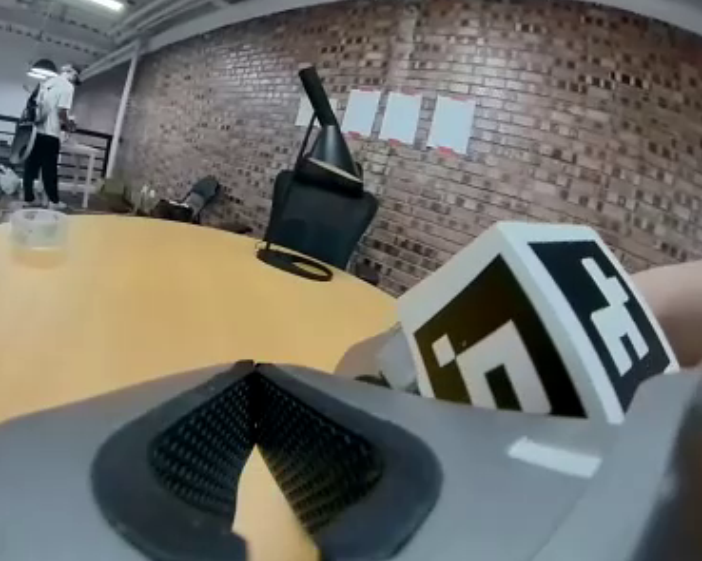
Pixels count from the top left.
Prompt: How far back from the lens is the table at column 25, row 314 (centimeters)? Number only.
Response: 20

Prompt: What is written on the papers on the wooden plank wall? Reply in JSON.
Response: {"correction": "The wall is brick, not wooden planks.", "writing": "No writing can be made out on the papers."}

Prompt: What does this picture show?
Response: A gripper's jaws are in the foreground over a round table, with a cube bearing black-and-white markers, a black chair, a brick wall and a person in the background.

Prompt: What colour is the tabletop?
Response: The tabletop is yellow-orange.

